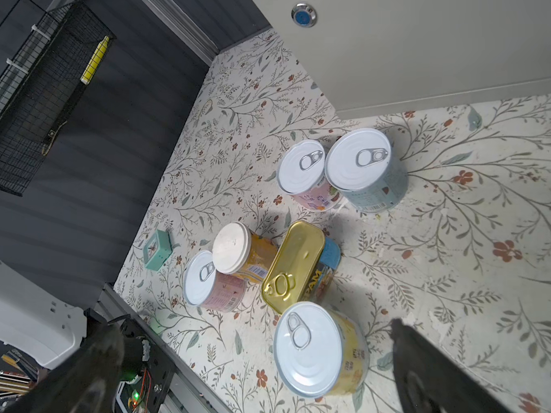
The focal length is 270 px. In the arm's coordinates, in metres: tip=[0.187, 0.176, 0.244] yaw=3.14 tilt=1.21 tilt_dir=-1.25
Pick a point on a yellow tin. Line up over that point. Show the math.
Yellow tin: at (307, 348)
Where the gripper would land: (425, 372)
Error right in the picture: about -0.082 m
Error up in the picture: about 0.019 m
Picture right, in the arm's axes = (cos(yaw), sin(yaw)) = (cos(3.14), sin(3.14)) = (-1.000, 0.002)
Picture up, in the arm's axes = (-sin(yaw), cos(yaw)) = (-0.002, -1.000)
Move = error right * picture right + error up * picture up = -0.082 * (-1.000, 0.002) + 0.019 * (-0.002, -1.000) = (0.082, -0.019) m
Goal = tip + move = (0.187, 0.176) + (0.082, -0.019) = (0.269, 0.157) m
Length of the move = sqrt(0.082^2 + (-0.019)^2) = 0.084 m
Already lined up (within 0.02 m)? 0.084 >= 0.02, so no
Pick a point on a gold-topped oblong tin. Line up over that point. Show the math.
Gold-topped oblong tin: at (295, 263)
Where the gripper would land: (425, 372)
Error right in the picture: about -0.094 m
Error up in the picture: about 0.102 m
Picture right, in the arm's axes = (cos(yaw), sin(yaw)) = (cos(3.14), sin(3.14)) = (-1.000, 0.002)
Picture up, in the arm's axes = (-sin(yaw), cos(yaw)) = (-0.002, -1.000)
Move = error right * picture right + error up * picture up = -0.094 * (-1.000, 0.002) + 0.102 * (-0.002, -1.000) = (0.094, -0.102) m
Goal = tip + move = (0.187, 0.176) + (0.094, -0.102) = (0.281, 0.074) m
Length of the move = sqrt(0.094^2 + (-0.102)^2) = 0.139 m
Already lined up (within 0.02 m)? 0.139 >= 0.02, so no
